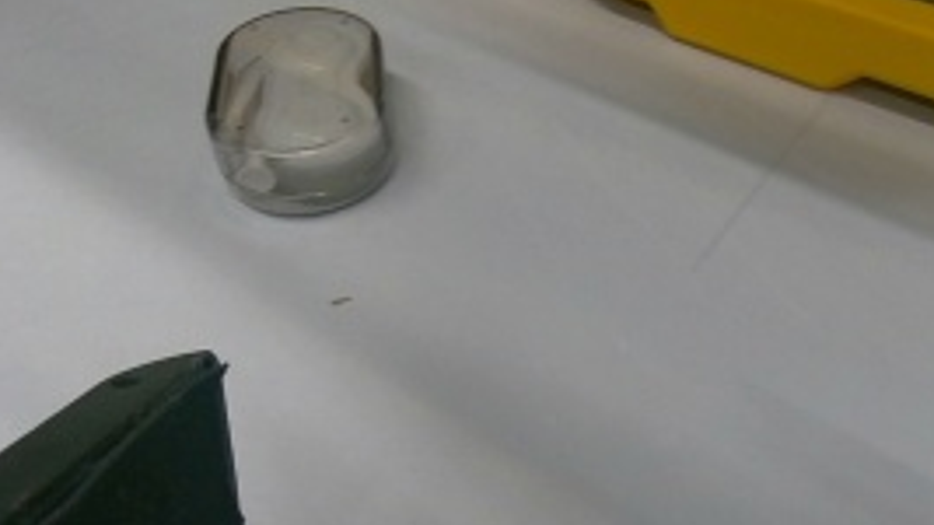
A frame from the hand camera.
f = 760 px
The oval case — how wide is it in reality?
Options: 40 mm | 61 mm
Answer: 40 mm
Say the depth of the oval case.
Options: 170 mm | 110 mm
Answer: 170 mm
